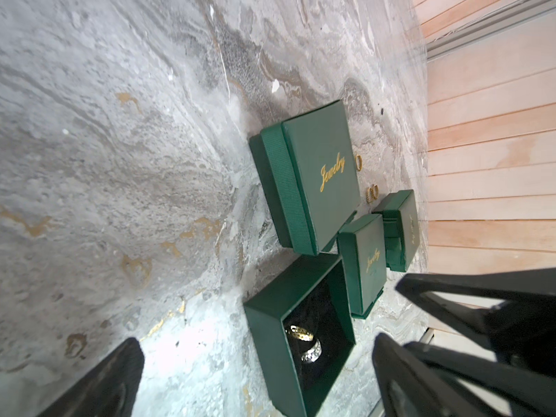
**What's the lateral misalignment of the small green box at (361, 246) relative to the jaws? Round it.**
Right by 11 cm.

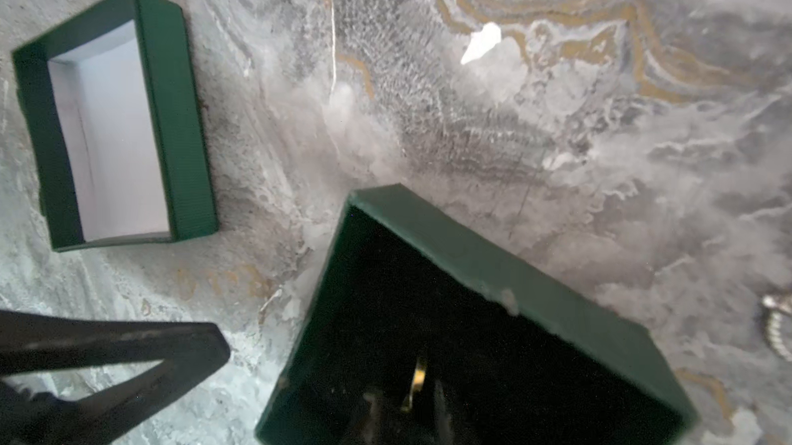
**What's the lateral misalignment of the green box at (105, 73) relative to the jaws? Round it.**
Left by 14 cm.

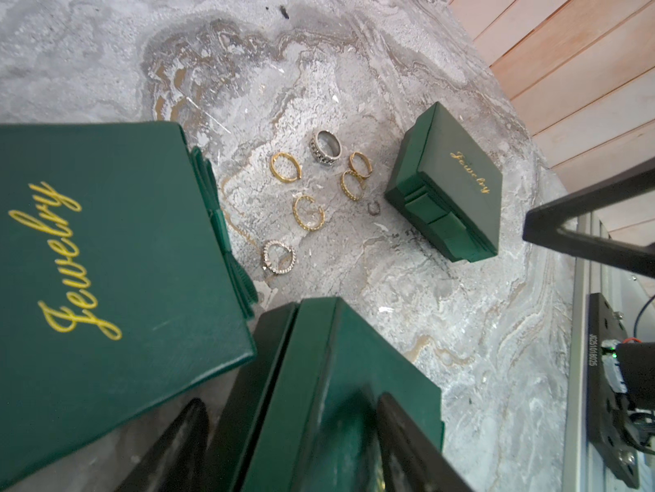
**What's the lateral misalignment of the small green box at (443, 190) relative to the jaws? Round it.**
Right by 10 cm.

